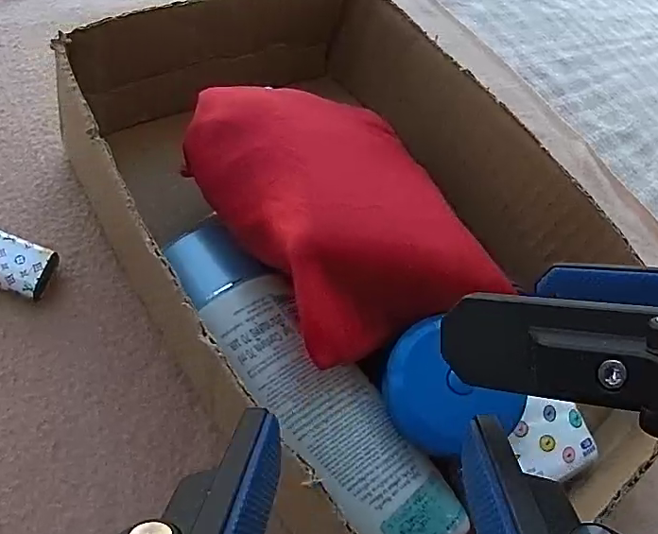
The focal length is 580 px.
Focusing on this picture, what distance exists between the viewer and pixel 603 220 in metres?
0.232

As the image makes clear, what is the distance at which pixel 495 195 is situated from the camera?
27.0 centimetres

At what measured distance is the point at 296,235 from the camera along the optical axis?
16.9cm

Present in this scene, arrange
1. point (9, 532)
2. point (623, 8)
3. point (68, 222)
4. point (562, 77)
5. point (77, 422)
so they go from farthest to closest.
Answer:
point (623, 8) > point (562, 77) > point (68, 222) > point (77, 422) > point (9, 532)

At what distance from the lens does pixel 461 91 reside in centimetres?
26.5

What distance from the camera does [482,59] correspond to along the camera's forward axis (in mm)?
399

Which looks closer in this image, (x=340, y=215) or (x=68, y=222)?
(x=340, y=215)

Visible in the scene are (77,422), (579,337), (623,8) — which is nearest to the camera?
(579,337)

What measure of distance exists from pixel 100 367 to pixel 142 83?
5.16 inches

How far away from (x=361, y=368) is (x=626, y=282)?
0.326ft

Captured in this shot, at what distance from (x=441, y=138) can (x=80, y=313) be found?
0.188 m

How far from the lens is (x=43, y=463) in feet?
0.586

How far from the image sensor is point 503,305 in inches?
4.30

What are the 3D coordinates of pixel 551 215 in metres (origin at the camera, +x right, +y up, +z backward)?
(0.101, 0.024, -0.251)

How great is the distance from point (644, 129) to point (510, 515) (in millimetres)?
447

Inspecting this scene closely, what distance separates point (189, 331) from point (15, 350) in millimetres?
84

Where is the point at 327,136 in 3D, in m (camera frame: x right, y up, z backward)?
(-0.001, 0.048, -0.210)

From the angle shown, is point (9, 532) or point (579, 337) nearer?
point (579, 337)

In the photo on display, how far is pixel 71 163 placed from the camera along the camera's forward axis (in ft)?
0.814

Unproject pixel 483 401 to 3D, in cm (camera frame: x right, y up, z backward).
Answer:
(5.0, -4.4, -18.2)

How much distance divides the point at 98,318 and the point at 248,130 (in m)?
0.093

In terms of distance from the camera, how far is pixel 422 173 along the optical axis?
0.778 ft

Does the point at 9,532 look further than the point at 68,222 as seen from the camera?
No
